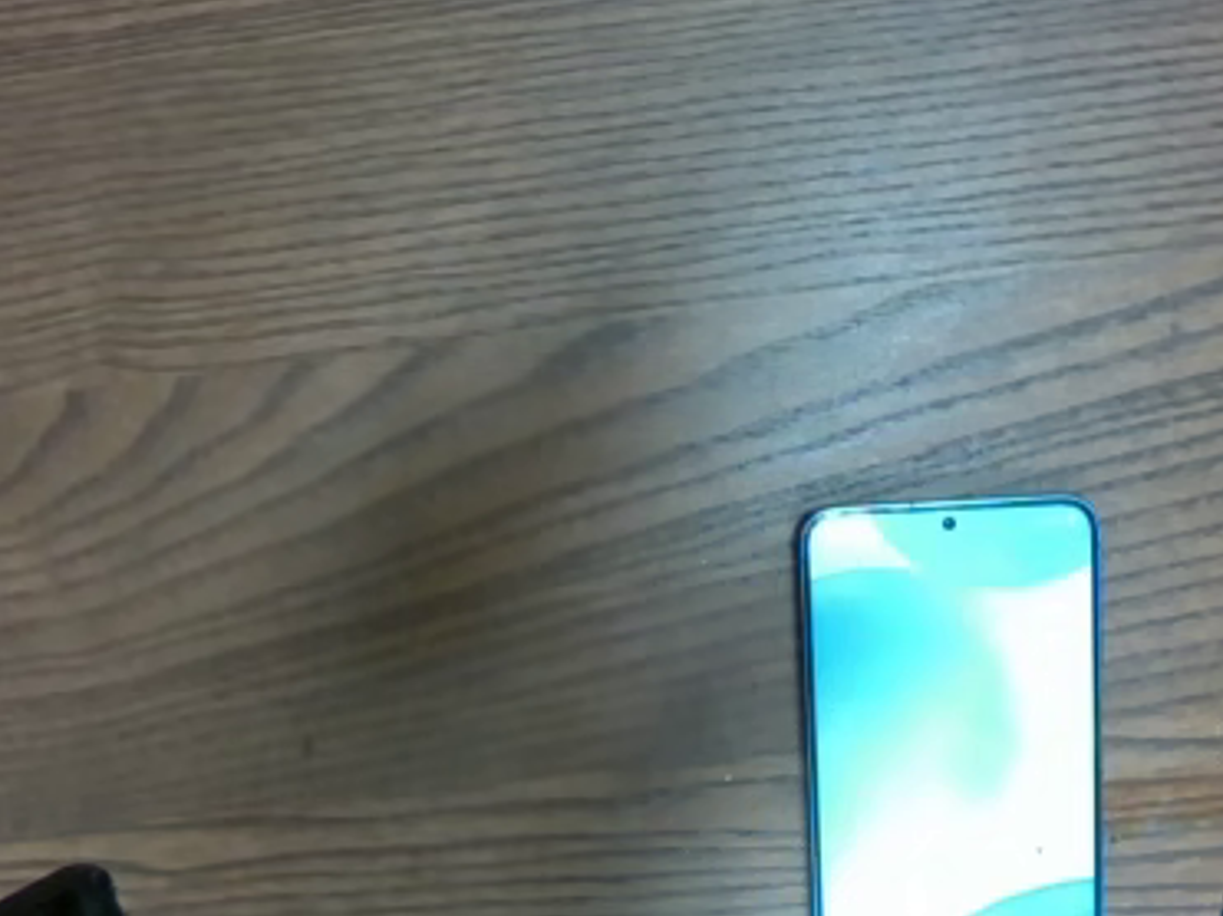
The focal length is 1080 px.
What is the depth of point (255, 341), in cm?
28.0
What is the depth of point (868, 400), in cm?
27.6
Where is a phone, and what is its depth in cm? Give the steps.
Location: (951, 584)
Edge pixels: (811, 796), (1095, 789)
Apparent size = sqrt((1095 - 811)^2 + (796 - 789)^2) = 284 px
Actual size: about 7.3 cm
Depth = focal length * actual size / apparent size = 1080 * 7.3 / 284 = 27.8 cm
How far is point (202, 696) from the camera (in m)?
0.291
